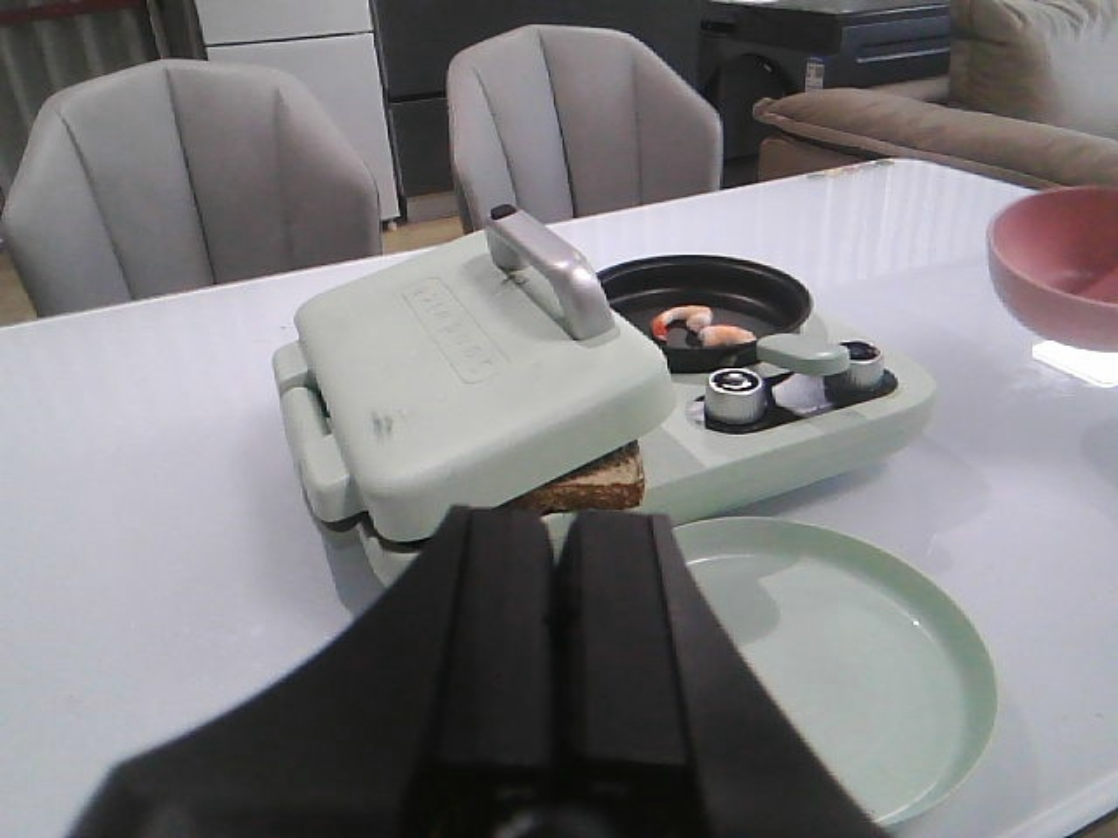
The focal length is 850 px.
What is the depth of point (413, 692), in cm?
7.4
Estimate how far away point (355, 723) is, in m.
0.069
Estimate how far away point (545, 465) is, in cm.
40.7
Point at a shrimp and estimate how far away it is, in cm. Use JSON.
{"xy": [696, 315], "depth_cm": 60.0}
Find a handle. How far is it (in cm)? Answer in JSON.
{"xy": [521, 243], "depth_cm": 48.0}
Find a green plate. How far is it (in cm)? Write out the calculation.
Pixel: (876, 664)
Edges: (763, 518), (962, 778)
Apparent span = √((962 − 763)² + (778 − 518)²) = 327 px
Physical span ≈ 15.6 cm
Distance from the camera = focal length × physical span / apparent span = 850 × 15.6 / 327 = 40.6 cm
